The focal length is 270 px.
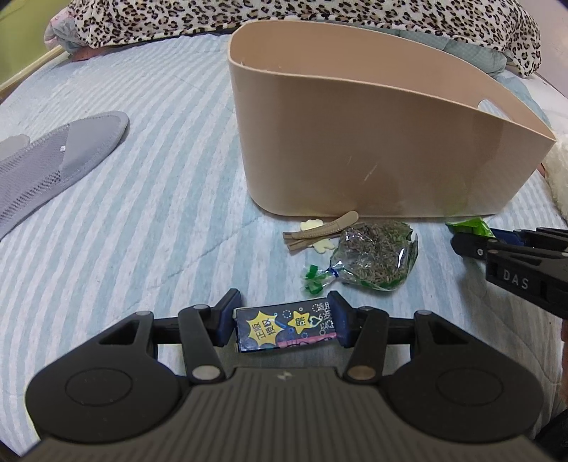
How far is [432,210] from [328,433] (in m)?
0.202

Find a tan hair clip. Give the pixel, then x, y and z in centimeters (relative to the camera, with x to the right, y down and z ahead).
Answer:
[320,233], at (2.5, 0.1, 18.9)

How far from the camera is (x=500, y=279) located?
0.117 m

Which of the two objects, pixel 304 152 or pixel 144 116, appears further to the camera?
pixel 144 116

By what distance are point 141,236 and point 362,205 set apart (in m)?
0.170

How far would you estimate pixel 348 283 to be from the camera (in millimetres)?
170

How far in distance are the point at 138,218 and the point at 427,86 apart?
14.75 inches

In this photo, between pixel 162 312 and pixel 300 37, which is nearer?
pixel 162 312

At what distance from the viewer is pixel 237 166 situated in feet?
0.764

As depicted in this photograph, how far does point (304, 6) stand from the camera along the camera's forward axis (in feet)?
1.479

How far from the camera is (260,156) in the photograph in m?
0.156

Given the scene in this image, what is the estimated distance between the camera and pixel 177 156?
237 mm

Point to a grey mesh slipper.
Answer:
(53, 160)

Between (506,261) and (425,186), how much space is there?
0.081 metres

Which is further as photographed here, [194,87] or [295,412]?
[194,87]

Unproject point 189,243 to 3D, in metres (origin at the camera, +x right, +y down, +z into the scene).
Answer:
(-0.071, 0.009, 0.186)

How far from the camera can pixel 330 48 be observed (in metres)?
0.251

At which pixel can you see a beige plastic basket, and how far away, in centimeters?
(373, 142), 13.8 centimeters

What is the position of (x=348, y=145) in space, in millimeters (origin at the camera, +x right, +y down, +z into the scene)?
(35, -48, 140)

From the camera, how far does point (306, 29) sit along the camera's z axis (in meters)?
0.232
